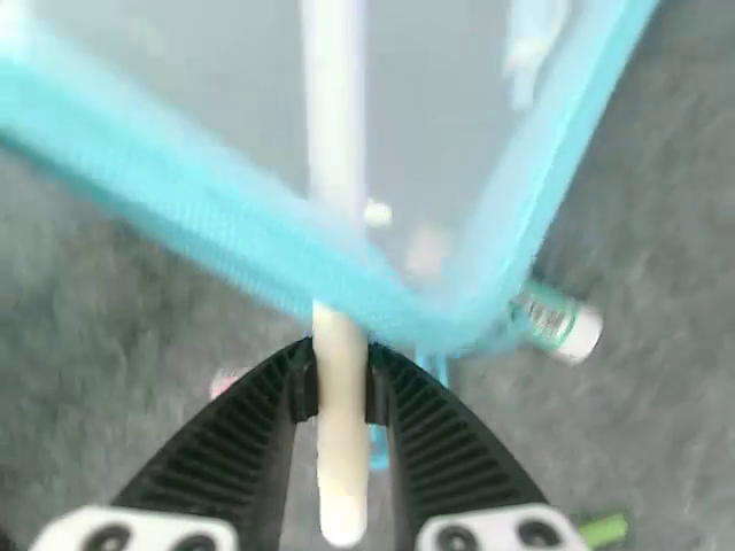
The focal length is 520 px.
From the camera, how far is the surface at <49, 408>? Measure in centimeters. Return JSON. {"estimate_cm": 22.6}
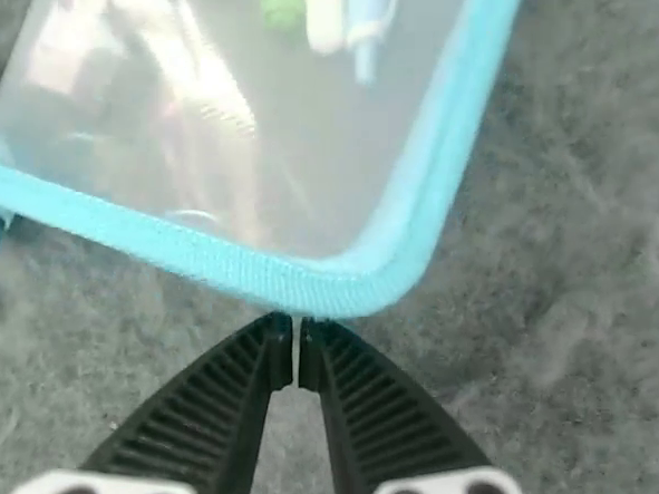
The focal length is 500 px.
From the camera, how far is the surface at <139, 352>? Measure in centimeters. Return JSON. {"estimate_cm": 16.2}
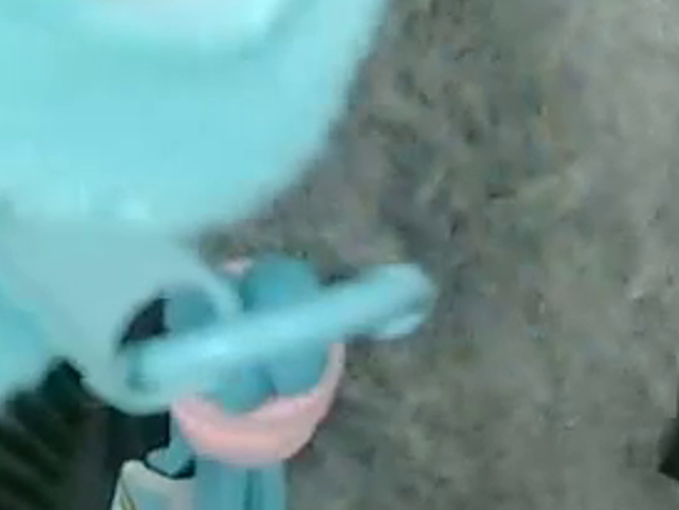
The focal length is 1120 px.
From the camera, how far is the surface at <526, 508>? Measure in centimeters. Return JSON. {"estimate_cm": 17.5}
